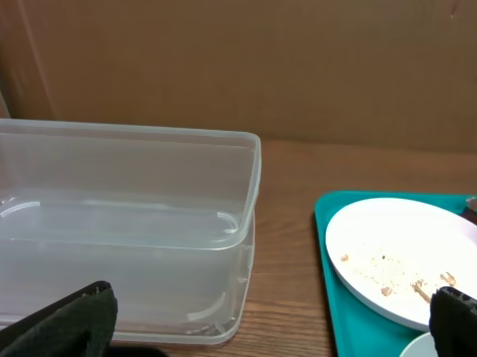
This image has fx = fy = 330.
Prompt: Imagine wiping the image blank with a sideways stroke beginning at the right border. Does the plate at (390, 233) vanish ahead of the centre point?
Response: yes

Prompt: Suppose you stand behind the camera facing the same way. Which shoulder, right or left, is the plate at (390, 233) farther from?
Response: left

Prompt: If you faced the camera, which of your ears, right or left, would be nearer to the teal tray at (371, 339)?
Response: left

